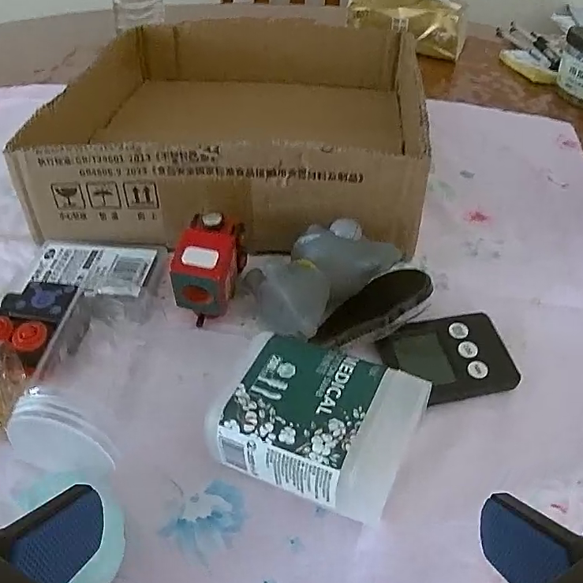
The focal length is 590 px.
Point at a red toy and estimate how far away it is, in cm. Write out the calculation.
Position in the image: (210, 256)
Edges: (189, 309), (225, 216)
Apparent span = sqrt((225 - 189)**2 + (309 - 216)**2) = 100 px
True span ~ 5.3 cm
Distance = focal length * true span / apparent span = 590 * 5.3 / 100 = 31.3 cm
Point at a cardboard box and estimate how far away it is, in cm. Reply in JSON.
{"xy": [275, 125], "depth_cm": 44.3}
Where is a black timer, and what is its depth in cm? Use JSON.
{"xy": [460, 356], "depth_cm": 29.9}
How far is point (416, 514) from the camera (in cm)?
25.1
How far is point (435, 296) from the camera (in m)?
0.337
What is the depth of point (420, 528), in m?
0.247
